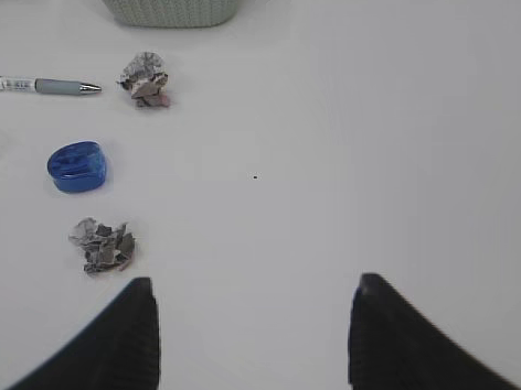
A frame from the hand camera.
**Question:** Suppose another picture is butted against this photo's left edge. Is the wad nearer that shared border than the opposite edge?
**Answer:** yes

**Question:** Is a small rightward camera yaw a good way to centre the wad?
**Answer:** no

